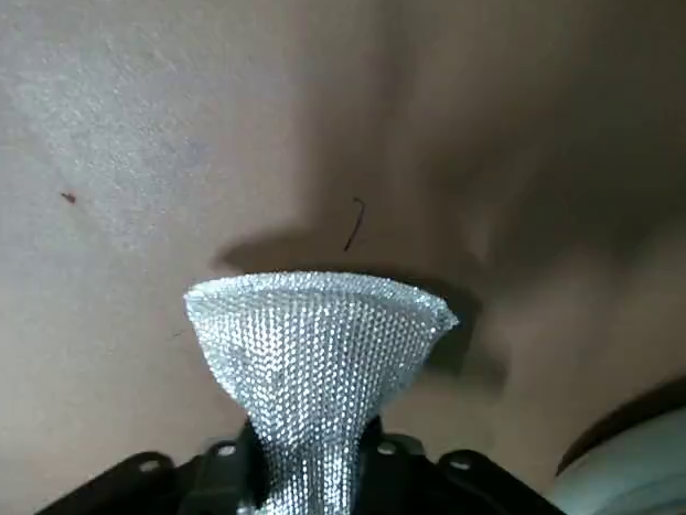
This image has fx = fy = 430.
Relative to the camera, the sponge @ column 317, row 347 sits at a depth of 116mm.
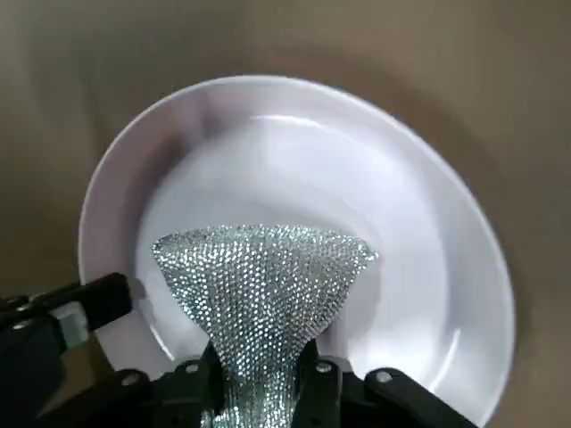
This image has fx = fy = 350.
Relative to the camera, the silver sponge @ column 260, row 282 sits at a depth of 117mm.
